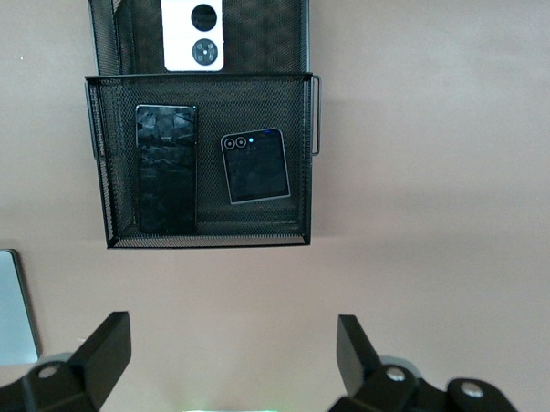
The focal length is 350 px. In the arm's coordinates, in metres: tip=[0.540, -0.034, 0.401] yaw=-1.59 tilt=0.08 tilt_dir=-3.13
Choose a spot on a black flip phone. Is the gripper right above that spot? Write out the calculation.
Black flip phone: pixel (255, 166)
Going straight down, the gripper lands at: (248, 202)
Gap right in the picture: about 0.009 m
Gap up in the picture: about 0.042 m
Picture right, in the arm's axes = (cos(yaw), sin(yaw)) = (cos(-1.59), sin(-1.59)) = (-0.019, -1.000)
Picture up, in the arm's axes = (-sin(yaw), cos(yaw)) = (1.000, -0.019)
Move = gap right * picture right + gap up * picture up = 0.009 * (-0.019, -1.000) + 0.042 * (1.000, -0.019) = (0.042, -0.010) m
Goal = tip + move = (0.540, -0.034) + (0.042, -0.010) = (0.582, -0.044) m
Distance to move = sqrt(0.042^2 + (-0.010)^2) = 0.043 m
Lined up (within 0.02 m)? 0.043 >= 0.02, so no
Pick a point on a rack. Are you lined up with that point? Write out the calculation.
Rack: pixel (97, 157)
Going straight down, the gripper lands at: (248, 202)
Gap right in the picture: about -0.173 m
Gap up in the picture: about 0.057 m
Picture right, in the arm's axes = (cos(yaw), sin(yaw)) = (cos(-1.59), sin(-1.59)) = (-0.019, -1.000)
Picture up, in the arm's axes = (-sin(yaw), cos(yaw)) = (1.000, -0.019)
Move = gap right * picture right + gap up * picture up = -0.173 * (-0.019, -1.000) + 0.057 * (1.000, -0.019) = (0.060, 0.172) m
Goal = tip + move = (0.540, -0.034) + (0.060, 0.172) = (0.600, 0.138) m
Distance to move = sqrt(0.060^2 + 0.172^2) = 0.182 m
Lined up (within 0.02 m)? 0.182 >= 0.02, so no
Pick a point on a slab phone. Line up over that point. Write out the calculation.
Slab phone: pixel (168, 168)
Going straight down, the gripper lands at: (248, 202)
Gap right in the picture: about -0.093 m
Gap up in the picture: about 0.042 m
Picture right, in the arm's axes = (cos(yaw), sin(yaw)) = (cos(-1.59), sin(-1.59)) = (-0.019, -1.000)
Picture up, in the arm's axes = (-sin(yaw), cos(yaw)) = (1.000, -0.019)
Move = gap right * picture right + gap up * picture up = -0.093 * (-0.019, -1.000) + 0.042 * (1.000, -0.019) = (0.044, 0.092) m
Goal = tip + move = (0.540, -0.034) + (0.044, 0.092) = (0.584, 0.058) m
Distance to move = sqrt(0.044^2 + 0.092^2) = 0.102 m
Already lined up (within 0.02 m)? 0.102 >= 0.02, so no
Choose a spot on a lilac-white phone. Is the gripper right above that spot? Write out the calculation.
Lilac-white phone: pixel (192, 34)
Going straight down, the gripper lands at: (248, 202)
Gap right in the picture: about -0.066 m
Gap up in the picture: about 0.202 m
Picture right, in the arm's axes = (cos(yaw), sin(yaw)) = (cos(-1.59), sin(-1.59)) = (-0.019, -1.000)
Picture up, in the arm's axes = (-sin(yaw), cos(yaw)) = (1.000, -0.019)
Move = gap right * picture right + gap up * picture up = -0.066 * (-0.019, -1.000) + 0.202 * (1.000, -0.019) = (0.203, 0.062) m
Goal = tip + move = (0.540, -0.034) + (0.203, 0.062) = (0.743, 0.028) m
Distance to move = sqrt(0.203^2 + 0.062^2) = 0.212 m
Lined up (within 0.02 m)? 0.212 >= 0.02, so no
